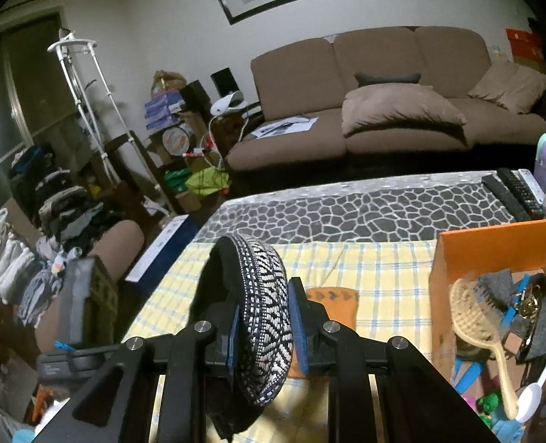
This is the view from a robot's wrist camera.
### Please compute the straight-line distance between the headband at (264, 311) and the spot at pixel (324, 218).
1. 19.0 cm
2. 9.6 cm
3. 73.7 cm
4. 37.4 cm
4. 37.4 cm

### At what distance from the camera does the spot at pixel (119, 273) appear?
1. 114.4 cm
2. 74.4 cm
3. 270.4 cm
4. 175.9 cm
2. 74.4 cm

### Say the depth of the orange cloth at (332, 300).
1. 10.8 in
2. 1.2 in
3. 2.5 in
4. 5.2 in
1. 10.8 in

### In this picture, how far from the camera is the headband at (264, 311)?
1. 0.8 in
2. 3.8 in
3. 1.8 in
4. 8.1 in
2. 3.8 in

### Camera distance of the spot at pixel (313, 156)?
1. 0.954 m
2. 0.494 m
1. 0.954 m

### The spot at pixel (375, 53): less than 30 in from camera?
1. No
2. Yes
1. No

